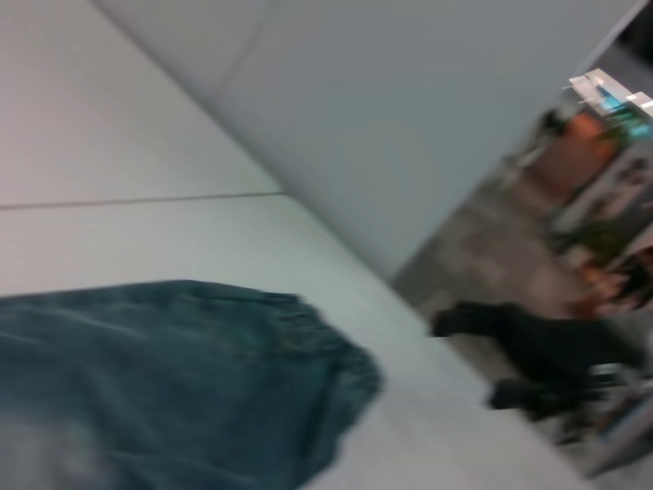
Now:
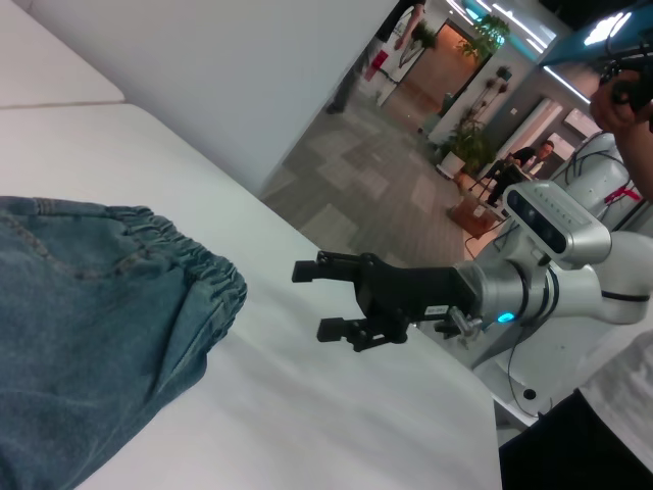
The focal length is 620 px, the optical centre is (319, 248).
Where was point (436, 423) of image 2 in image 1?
out of view
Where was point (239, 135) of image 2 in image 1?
[376, 227]
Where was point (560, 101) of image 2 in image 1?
out of view
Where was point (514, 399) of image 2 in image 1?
out of view
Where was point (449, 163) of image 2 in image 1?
[572, 255]
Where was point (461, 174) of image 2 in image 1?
[585, 267]
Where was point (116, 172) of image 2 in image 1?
[269, 258]
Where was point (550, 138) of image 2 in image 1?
out of view
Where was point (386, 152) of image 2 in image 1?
[505, 239]
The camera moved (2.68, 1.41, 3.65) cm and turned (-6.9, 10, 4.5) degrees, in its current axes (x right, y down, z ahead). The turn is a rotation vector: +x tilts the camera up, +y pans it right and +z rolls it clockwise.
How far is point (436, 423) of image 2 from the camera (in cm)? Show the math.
Same point in image 1: out of view, so can't triangulate
Depth: about 60.9 cm
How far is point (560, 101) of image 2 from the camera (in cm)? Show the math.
Same point in image 1: out of view, so can't triangulate
Depth: about 512.6 cm
